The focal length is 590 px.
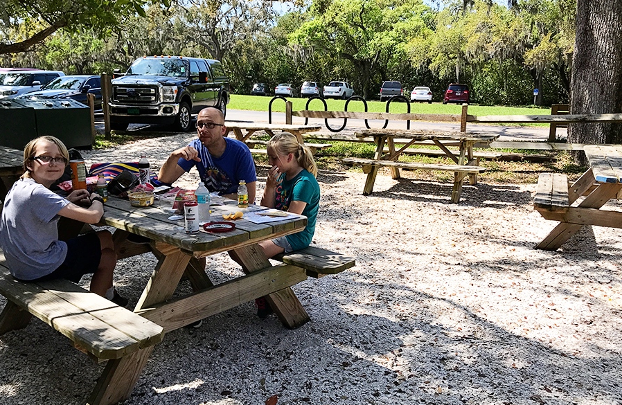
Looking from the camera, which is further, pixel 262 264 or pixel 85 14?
pixel 85 14

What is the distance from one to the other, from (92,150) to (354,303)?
9.30 meters

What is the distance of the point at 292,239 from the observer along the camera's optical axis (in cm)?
401

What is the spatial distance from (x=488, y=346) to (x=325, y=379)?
1169mm

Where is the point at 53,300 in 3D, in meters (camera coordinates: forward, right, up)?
(3.08, -1.35, -0.52)

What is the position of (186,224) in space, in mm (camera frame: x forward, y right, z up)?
(3174, -669, -119)

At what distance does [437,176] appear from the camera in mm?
9708

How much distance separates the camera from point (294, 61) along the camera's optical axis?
51.3 m

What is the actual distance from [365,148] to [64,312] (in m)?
9.96

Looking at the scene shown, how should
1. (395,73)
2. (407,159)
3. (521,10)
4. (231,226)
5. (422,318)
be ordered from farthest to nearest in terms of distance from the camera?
(395,73)
(521,10)
(407,159)
(422,318)
(231,226)

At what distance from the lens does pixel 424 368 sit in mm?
3522

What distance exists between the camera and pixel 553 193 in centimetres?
606

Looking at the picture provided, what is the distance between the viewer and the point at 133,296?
15.1ft

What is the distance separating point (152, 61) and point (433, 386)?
1476 cm

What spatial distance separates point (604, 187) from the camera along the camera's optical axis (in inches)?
223

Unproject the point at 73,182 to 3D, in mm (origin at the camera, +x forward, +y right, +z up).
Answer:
(3871, -1563, 132)

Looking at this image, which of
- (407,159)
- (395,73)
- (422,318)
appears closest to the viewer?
(422,318)

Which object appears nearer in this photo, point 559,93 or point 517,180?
point 517,180

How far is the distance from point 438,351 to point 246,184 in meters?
2.04

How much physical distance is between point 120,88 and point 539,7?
93.2ft

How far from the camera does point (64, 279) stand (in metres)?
3.43

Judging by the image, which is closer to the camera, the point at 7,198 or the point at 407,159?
the point at 7,198

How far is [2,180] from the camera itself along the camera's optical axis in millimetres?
6038
